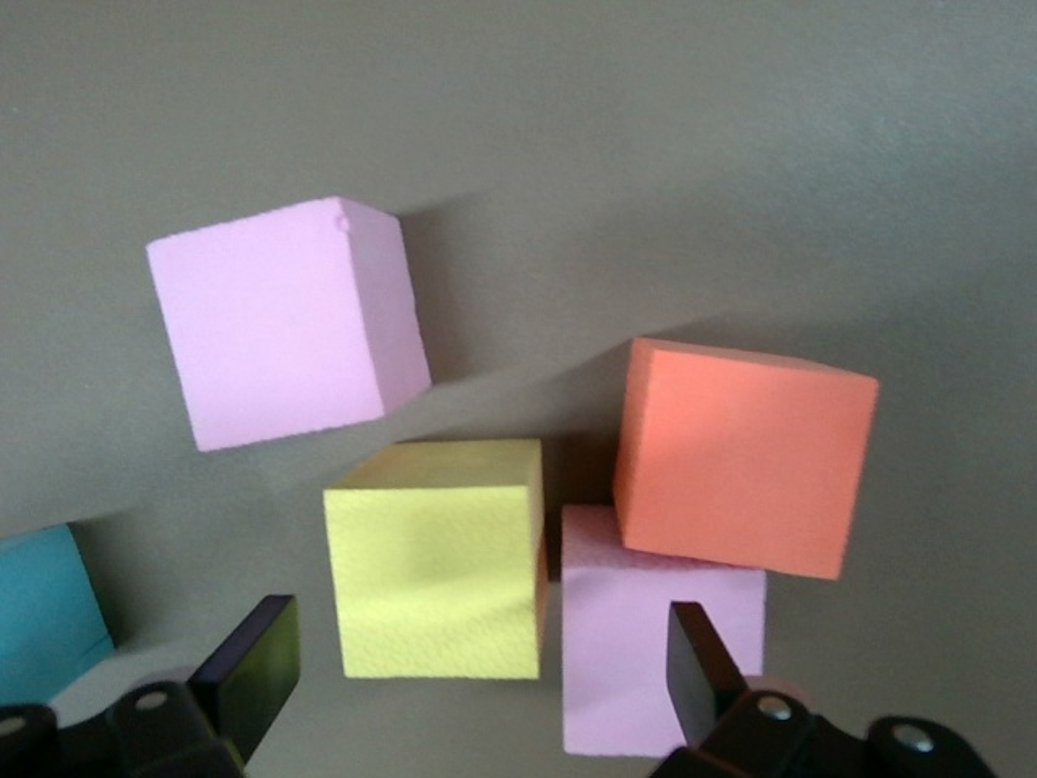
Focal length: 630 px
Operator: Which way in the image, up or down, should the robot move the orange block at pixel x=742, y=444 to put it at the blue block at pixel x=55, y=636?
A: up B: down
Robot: B
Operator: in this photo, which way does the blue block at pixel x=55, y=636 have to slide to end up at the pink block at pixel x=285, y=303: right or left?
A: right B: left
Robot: A
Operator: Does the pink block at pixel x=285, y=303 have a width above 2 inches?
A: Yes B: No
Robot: A
